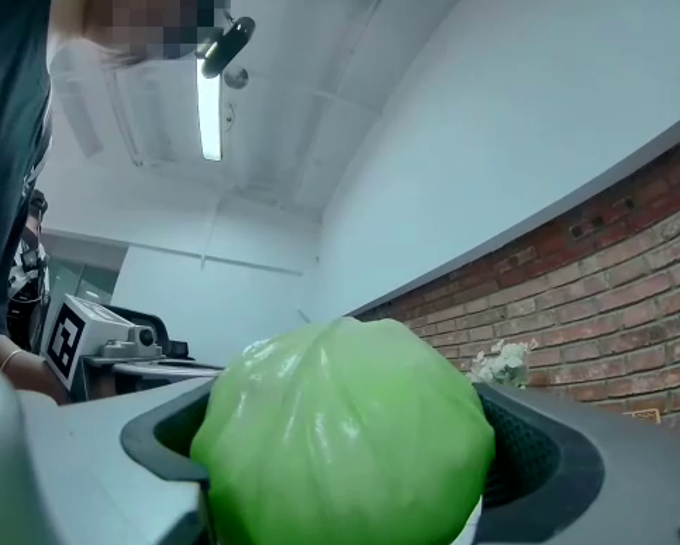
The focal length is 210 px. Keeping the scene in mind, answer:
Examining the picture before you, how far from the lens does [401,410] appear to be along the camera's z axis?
63mm

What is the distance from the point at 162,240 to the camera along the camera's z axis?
222.9 centimetres

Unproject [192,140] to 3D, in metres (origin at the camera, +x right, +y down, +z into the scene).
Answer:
(-1.810, -1.638, 2.094)

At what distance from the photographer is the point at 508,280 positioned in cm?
66.1

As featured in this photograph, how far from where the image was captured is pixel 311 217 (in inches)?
124.36

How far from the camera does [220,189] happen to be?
2.747 meters

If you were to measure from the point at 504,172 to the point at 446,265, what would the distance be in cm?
42.4

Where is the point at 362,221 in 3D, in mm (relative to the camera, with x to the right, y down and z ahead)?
(181, -413, 1699)

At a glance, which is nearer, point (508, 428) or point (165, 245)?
point (508, 428)

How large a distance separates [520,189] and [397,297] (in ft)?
3.030

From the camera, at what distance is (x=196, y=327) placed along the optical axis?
2065 millimetres

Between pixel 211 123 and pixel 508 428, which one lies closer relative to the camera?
pixel 508 428

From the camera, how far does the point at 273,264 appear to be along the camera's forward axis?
8.820 feet

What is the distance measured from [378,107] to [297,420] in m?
2.300

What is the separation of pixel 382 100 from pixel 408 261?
5.287 feet

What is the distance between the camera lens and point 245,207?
2812 millimetres

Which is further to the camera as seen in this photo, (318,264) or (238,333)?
(318,264)

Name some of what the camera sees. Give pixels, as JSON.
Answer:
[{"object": "cabbage", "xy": [337, 473]}]
